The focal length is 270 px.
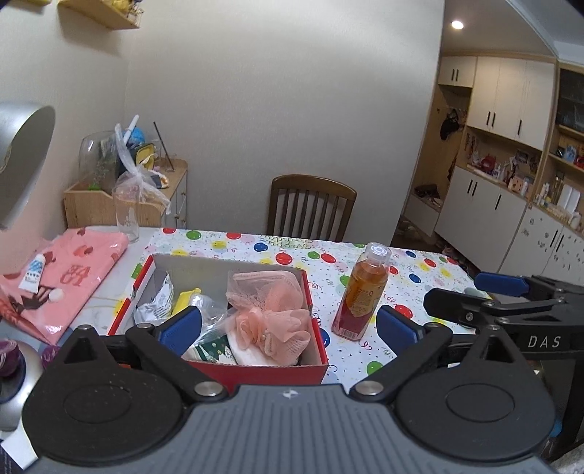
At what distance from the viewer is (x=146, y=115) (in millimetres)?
1054

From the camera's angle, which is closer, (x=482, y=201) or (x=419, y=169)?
(x=482, y=201)

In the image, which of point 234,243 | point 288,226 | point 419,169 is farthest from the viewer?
point 419,169

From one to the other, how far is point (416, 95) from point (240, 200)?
114.2 centimetres

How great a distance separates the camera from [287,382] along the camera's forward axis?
0.306m

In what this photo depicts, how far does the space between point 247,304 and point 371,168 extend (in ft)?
4.168

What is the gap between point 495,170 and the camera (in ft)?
7.036

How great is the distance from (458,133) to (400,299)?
3.001 m

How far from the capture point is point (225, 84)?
107.5 cm

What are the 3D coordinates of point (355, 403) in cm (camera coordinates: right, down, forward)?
(1.4, 3.5, 5.1)

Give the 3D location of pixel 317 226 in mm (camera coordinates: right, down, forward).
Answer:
(148, -86, 1493)

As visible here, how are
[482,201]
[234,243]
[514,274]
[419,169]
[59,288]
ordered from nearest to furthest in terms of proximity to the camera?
[59,288]
[234,243]
[514,274]
[482,201]
[419,169]

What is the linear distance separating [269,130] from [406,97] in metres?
0.776

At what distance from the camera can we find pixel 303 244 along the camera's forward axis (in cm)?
76.9

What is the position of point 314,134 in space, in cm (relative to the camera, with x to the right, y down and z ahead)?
(12.3, -53.3, 127.8)

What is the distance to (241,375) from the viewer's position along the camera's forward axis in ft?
0.949

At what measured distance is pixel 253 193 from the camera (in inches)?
53.80

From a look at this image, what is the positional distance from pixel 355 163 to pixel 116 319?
1.343 metres

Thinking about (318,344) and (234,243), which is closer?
(318,344)

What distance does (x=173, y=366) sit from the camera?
6.5 centimetres

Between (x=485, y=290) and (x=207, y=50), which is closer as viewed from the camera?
(x=485, y=290)

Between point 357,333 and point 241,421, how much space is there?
458 millimetres

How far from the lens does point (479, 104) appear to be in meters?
1.946
